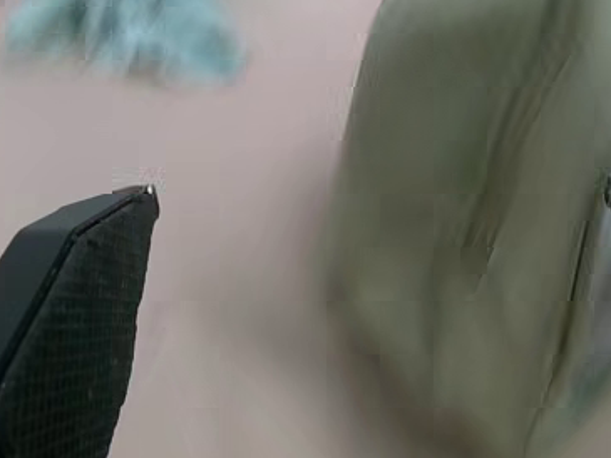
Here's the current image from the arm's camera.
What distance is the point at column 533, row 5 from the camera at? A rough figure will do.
Looks like 14 cm.

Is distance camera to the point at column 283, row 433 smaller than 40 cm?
Yes

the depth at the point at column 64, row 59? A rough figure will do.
42 cm, roughly.

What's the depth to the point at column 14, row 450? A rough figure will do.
About 6 cm from the camera.

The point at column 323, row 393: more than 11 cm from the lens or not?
Yes

